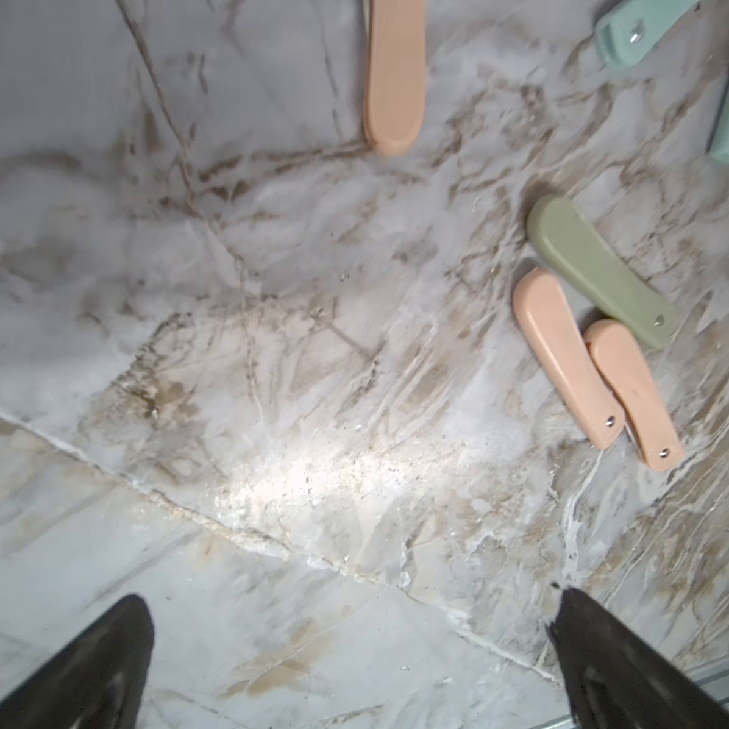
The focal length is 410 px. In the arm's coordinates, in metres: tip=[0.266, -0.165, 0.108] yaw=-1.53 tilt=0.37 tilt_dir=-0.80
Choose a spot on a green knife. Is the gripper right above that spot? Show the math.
Green knife: pixel (569, 245)
Where the gripper would land: (296, 454)
Gap right in the picture ≈ 0.121 m
Gap up in the picture ≈ 0.084 m
Picture right, in the arm's axes = (cos(yaw), sin(yaw)) = (cos(-1.53), sin(-1.53)) = (0.041, -0.999)
Picture up, in the arm's axes = (-sin(yaw), cos(yaw)) = (0.999, 0.041)
Move = gap right × picture right + gap up × picture up = 0.121 × (0.041, -0.999) + 0.084 × (0.999, 0.041) = (0.089, -0.117) m
New position = tip + move = (0.266, -0.165) + (0.089, -0.117) = (0.355, -0.282) m
Distance to move = √(0.089² + (-0.117)²) = 0.147 m
Lined up (within 0.02 m)? 0.147 ≥ 0.02, so no
